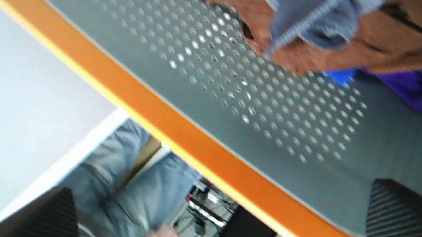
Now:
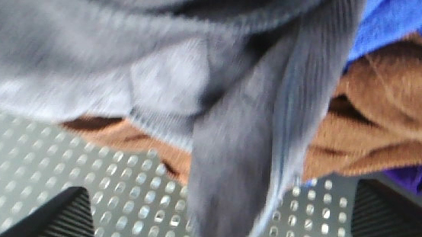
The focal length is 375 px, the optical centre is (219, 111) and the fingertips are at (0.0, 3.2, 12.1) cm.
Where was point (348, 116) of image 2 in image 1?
[396, 18]
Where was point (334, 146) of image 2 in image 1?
[376, 44]
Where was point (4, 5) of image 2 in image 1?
out of view
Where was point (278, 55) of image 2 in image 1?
out of view
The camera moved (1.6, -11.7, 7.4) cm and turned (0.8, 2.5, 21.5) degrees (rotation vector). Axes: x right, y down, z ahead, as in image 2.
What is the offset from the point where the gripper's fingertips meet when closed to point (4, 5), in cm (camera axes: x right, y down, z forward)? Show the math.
Same point in image 1: out of view, so can't triangulate
Estimated depth ≈ 14.2 cm
Right of the camera = (x − centre x) × depth / focal length = (4 − 219) × 14.2 / 375 = -8.1 cm
Down from the camera = (y − centre y) × depth / focal length = (5 − 111) × 14.2 / 375 = -4.0 cm
Offset = (right, down, depth) − fingertips = (-8.1, -4.0, 14.2) − (0.0, 3.2, 12.1) = (-8.1, -7.2, 2.1) cm
Would closing now pinch that exact spot? no
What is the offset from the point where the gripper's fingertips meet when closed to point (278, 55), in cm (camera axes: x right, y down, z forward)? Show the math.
Same point in image 1: out of view, so can't triangulate
Estimated depth ≈ 14.5 cm
Right of the camera = (x − centre x) × depth / focal length = (278 − 219) × 14.5 / 375 = 2.3 cm
Down from the camera = (y − centre y) × depth / focal length = (55 − 111) × 14.5 / 375 = -2.2 cm
Offset = (right, down, depth) − fingertips = (2.3, -2.2, 14.5) − (0.0, 3.2, 12.1) = (2.3, -5.4, 2.4) cm
Would closing now pinch that exact spot? no
